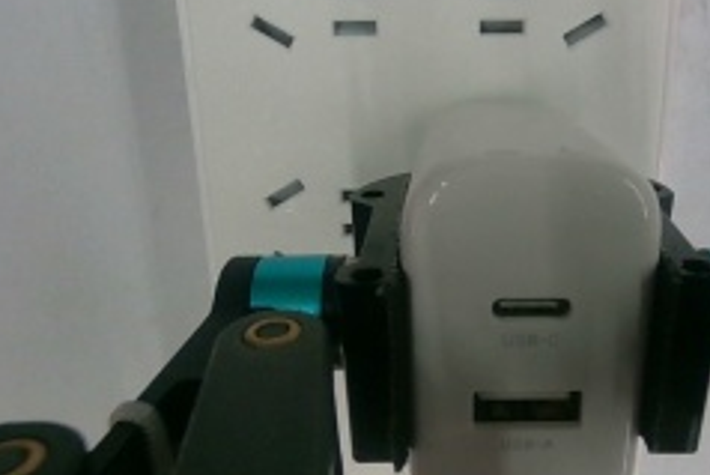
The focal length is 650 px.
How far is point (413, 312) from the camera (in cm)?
8.9
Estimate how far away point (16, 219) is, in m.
0.153
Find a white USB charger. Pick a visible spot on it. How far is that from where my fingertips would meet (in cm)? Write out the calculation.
Where the fingertips would meet: at (503, 300), depth: about 11.2 cm
White USB charger: at (529, 339), depth: about 9.0 cm
Forward = object depth - fingertip depth = 9.0 - 11.2 = -2.2 cm
Right of the fingertips: about 0.2 cm
Down from the fingertips: about 0.4 cm
Total distance = sqrt(forward^2 + right^2 + down^2) = sqrt((-2.2)^2 + 0.2^2 + 0.4^2) = 2.2 cm
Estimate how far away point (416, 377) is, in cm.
9.2
